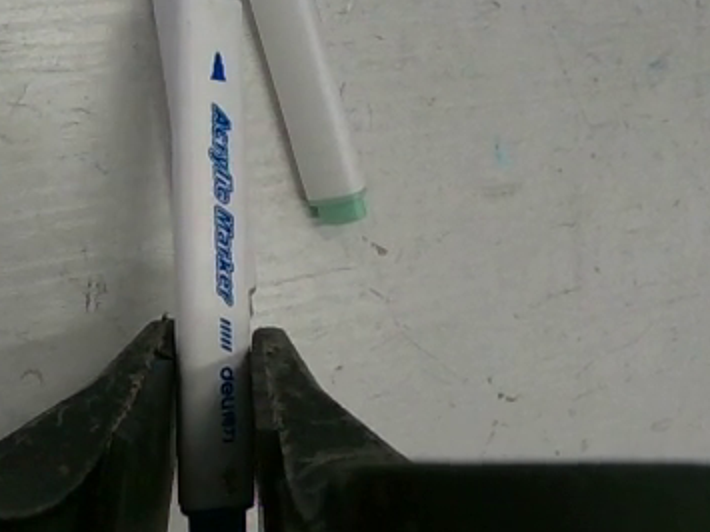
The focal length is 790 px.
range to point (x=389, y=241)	18.4 centimeters
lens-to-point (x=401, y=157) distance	18.3 centimeters
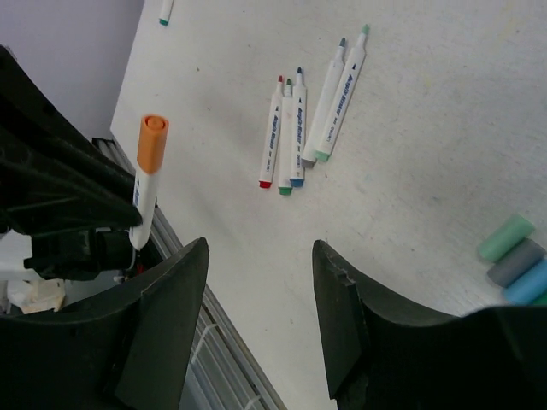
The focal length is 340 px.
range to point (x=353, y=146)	27.5 centimeters
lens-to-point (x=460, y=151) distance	21.8 centimeters
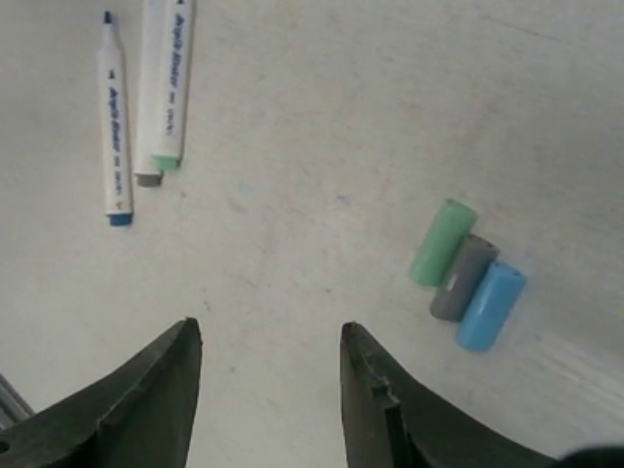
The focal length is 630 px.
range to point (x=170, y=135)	30.4 centimeters
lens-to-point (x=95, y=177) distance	35.8 centimeters
